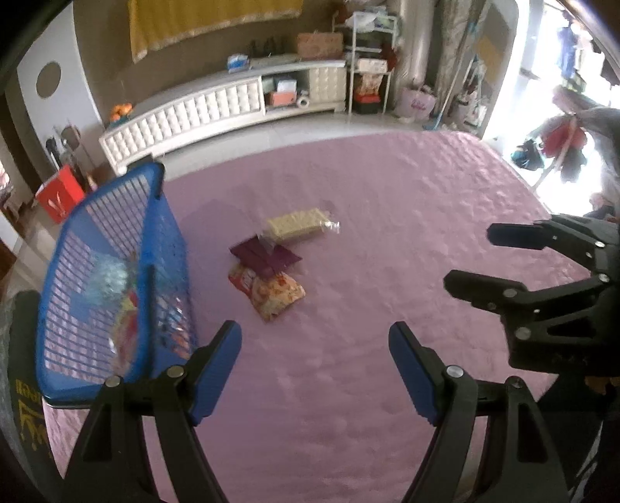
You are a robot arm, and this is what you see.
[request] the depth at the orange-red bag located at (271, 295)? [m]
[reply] 0.248 m or so.
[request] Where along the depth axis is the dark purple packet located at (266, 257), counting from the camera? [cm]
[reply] Close to 26.9 cm.
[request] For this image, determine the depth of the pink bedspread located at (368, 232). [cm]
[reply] The pink bedspread located at (368, 232) sits about 31.2 cm away.
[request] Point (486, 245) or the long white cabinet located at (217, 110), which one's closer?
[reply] That's point (486, 245).
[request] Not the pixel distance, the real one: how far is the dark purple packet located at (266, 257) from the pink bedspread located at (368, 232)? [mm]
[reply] About 140 mm apart.
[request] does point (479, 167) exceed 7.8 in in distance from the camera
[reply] yes
